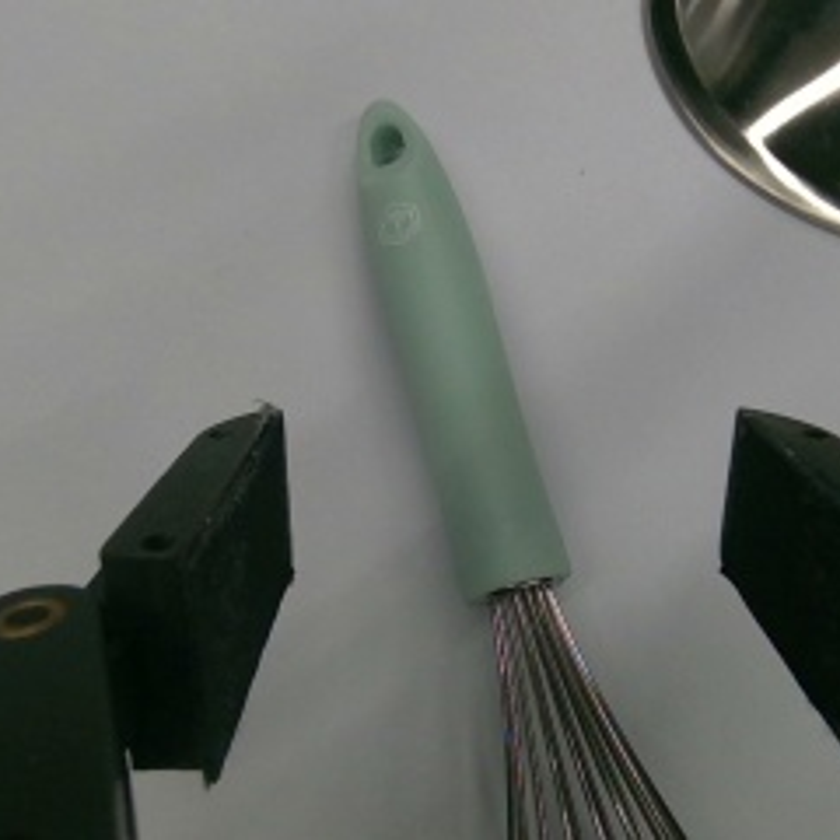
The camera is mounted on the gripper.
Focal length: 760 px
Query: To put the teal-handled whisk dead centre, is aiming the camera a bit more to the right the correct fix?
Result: Yes.
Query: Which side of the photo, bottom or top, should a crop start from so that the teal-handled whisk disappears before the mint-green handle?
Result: Bottom.
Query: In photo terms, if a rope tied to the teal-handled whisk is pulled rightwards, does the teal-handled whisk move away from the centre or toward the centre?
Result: Away from the centre.
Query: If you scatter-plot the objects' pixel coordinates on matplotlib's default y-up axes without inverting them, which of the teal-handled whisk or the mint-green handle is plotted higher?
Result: The teal-handled whisk.
